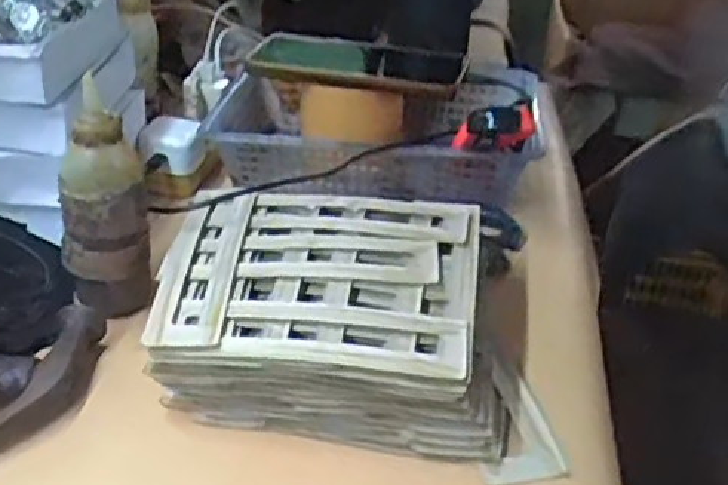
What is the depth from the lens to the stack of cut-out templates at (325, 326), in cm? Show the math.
Edge pixels: (147, 358), (490, 360)
True size parallel to the image plane ~ 19.6 cm
Apparent size = sqrt((490 - 147)**2 + (360 - 358)**2) = 343 px
Focal length ~ 830 px
Depth = focal length * true size / apparent size = 830 * 19.6 / 343 = 47.4 cm
